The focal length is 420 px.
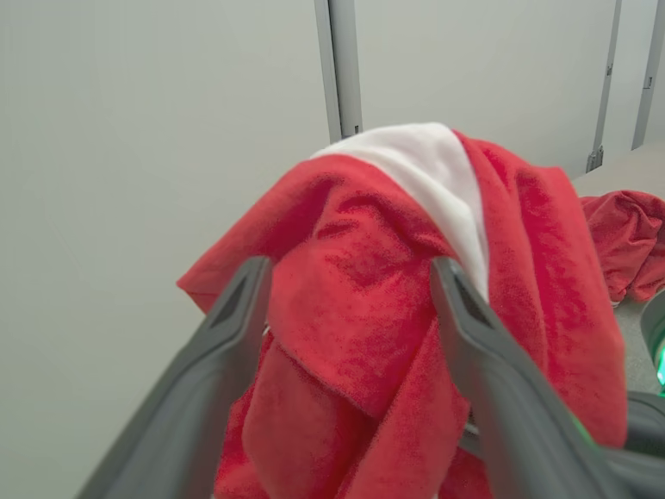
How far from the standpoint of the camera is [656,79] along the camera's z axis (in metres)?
1.18

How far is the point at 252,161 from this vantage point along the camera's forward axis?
660mm

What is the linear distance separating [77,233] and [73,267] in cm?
4.6

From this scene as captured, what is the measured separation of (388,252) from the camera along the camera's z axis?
0.11m

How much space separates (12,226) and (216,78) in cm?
30.8

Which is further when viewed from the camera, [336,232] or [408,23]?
[408,23]

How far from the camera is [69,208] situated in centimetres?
53.3

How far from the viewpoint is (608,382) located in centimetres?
9.3

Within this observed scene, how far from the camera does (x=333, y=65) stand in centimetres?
71.0

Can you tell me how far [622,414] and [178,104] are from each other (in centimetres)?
59.5

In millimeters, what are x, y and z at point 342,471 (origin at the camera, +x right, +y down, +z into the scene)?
(3, 54, 103)

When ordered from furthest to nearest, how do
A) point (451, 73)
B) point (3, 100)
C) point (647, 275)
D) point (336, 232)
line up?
1. point (451, 73)
2. point (3, 100)
3. point (647, 275)
4. point (336, 232)

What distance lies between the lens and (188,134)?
23.24 inches

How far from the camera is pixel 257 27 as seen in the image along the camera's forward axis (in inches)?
23.50

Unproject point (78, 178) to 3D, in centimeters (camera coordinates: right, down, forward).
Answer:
(-30.7, -8.6, 52.9)

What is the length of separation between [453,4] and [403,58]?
16.8 cm

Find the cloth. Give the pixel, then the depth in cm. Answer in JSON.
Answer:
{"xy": [366, 227], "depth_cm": 11.2}

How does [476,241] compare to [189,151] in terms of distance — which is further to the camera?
[189,151]
